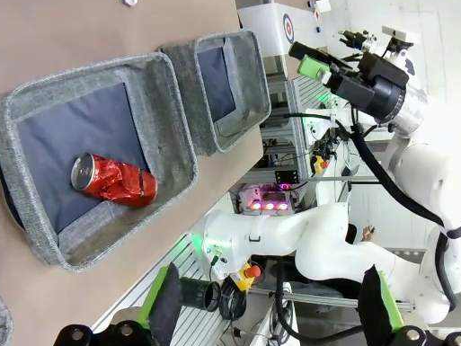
The width of the crushed red can is 6.2 cm.
The estimated depth of the crushed red can from the camera is 45.6 cm.
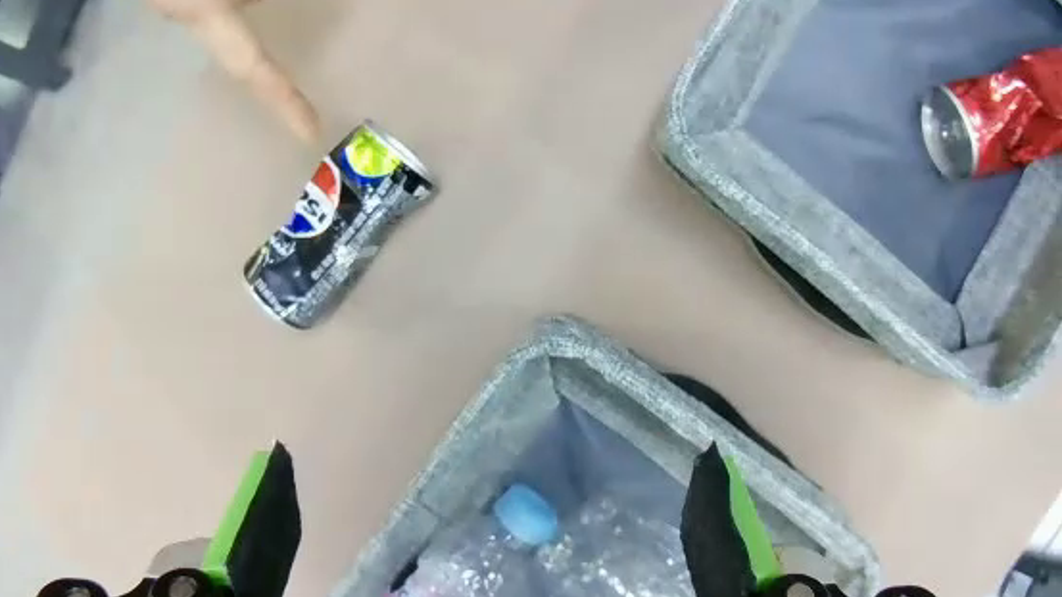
The width of the dark can at column 338, row 223 is 5.2 cm.
The estimated depth of the red can at column 995, row 114 from the camera is 29.5 cm.
